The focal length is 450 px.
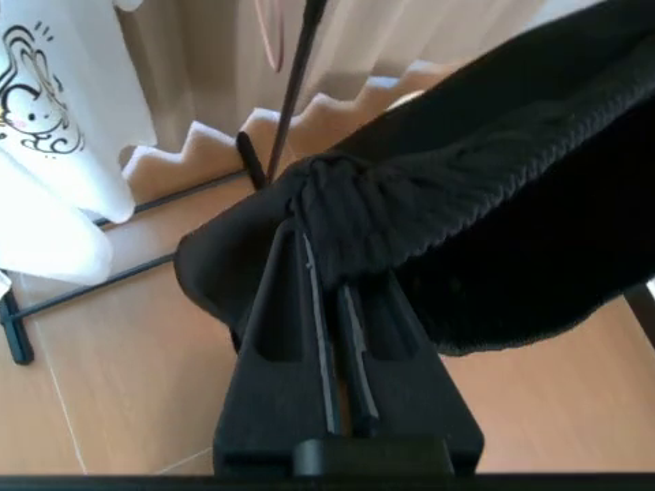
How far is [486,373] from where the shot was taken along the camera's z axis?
1.34 meters

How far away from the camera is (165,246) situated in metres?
1.22

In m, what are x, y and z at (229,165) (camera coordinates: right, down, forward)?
(-0.294, -0.240, 1.323)

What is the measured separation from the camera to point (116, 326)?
113.8cm

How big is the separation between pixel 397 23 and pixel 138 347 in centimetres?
107.5

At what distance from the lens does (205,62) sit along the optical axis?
995mm

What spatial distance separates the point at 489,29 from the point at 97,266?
132.2cm

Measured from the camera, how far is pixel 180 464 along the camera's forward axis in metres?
1.07

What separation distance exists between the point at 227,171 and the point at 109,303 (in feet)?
1.65

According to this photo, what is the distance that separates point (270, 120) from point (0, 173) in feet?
3.26

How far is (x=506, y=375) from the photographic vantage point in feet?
4.42

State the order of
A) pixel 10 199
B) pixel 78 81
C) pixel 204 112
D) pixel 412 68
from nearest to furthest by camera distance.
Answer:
pixel 10 199 < pixel 78 81 < pixel 204 112 < pixel 412 68

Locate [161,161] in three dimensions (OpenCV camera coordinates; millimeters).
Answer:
(-490, -248, 1282)

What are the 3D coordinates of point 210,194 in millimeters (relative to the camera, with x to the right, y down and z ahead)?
(-343, -150, 1287)

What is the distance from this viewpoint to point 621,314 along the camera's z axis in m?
1.48

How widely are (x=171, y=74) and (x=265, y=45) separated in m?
0.24

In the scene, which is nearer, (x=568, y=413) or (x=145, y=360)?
(x=145, y=360)

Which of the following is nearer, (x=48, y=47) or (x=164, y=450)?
(x=48, y=47)

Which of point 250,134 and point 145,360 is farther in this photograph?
point 250,134

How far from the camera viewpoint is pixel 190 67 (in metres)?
1.03

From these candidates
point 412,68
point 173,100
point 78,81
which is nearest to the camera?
point 78,81

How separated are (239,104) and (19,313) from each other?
787 millimetres

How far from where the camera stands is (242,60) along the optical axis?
1.00m
